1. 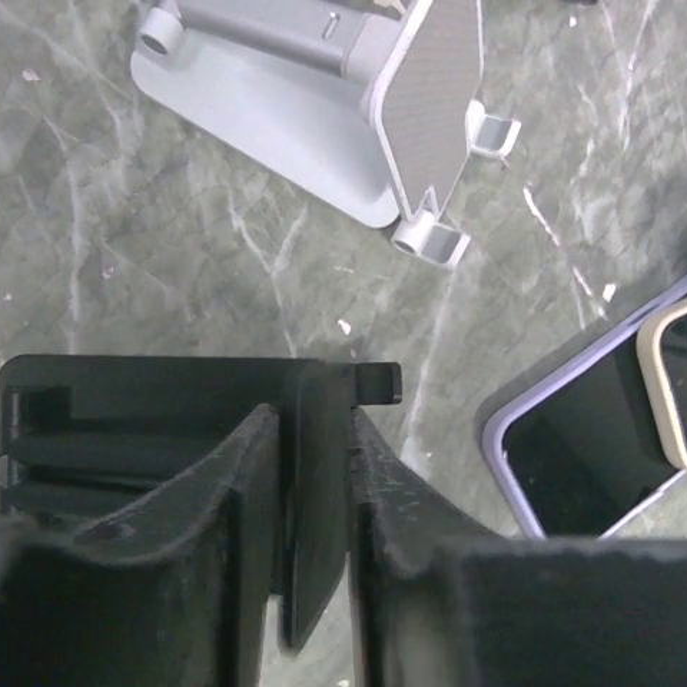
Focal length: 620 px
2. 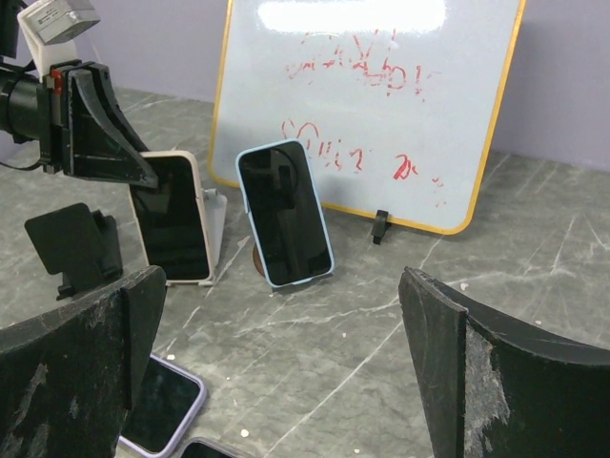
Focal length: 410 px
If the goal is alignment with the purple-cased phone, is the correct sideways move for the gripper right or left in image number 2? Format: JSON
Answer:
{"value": "left"}
